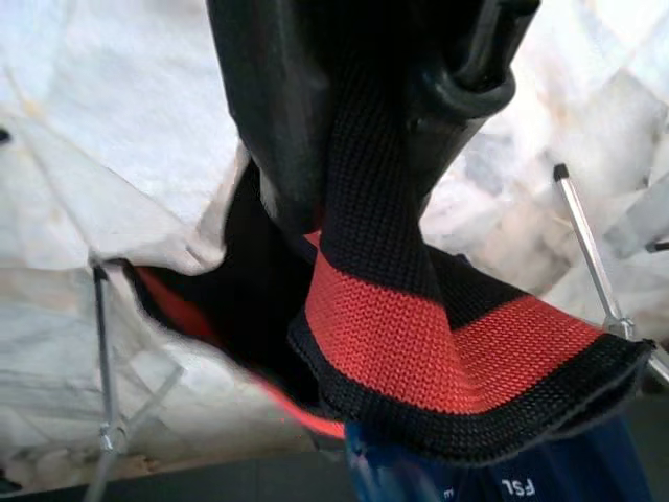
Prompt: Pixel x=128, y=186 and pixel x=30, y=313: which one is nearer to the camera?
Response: Pixel x=128, y=186, by the look of it.

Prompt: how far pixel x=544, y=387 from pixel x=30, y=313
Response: About 1.185 m.

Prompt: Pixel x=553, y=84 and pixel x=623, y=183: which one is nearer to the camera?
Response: The nearer one is pixel x=553, y=84.

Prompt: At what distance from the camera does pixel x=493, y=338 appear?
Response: Estimated at 0.066 m.

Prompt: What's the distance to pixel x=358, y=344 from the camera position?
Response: Roughly 0.060 m.

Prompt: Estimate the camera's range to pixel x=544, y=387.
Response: Maybe 0.063 m.

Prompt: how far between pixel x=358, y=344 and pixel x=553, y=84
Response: Straight line: 0.892 m.

